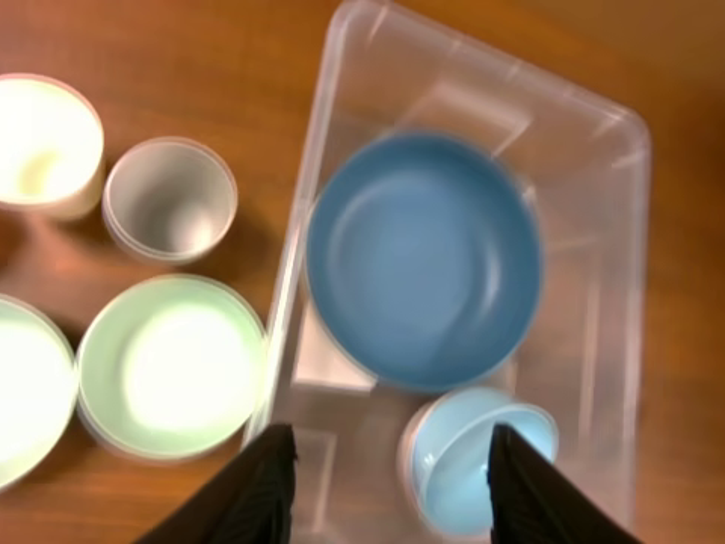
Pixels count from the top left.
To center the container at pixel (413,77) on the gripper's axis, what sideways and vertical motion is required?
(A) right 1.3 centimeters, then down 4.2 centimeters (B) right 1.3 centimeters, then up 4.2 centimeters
B
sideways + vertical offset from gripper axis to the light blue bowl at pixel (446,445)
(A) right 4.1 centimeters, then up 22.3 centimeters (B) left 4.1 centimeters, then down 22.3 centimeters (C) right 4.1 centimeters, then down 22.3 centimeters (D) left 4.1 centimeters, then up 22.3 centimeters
C
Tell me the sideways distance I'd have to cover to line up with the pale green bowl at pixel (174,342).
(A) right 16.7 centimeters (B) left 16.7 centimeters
B
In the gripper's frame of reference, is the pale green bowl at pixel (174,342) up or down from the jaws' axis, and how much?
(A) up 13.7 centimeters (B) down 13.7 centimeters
B
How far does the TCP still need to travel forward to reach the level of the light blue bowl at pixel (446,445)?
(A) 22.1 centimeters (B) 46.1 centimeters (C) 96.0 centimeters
A
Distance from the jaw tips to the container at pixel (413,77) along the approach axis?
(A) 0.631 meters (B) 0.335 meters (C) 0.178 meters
B
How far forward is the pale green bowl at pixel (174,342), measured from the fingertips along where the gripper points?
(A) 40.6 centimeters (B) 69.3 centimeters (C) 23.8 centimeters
C
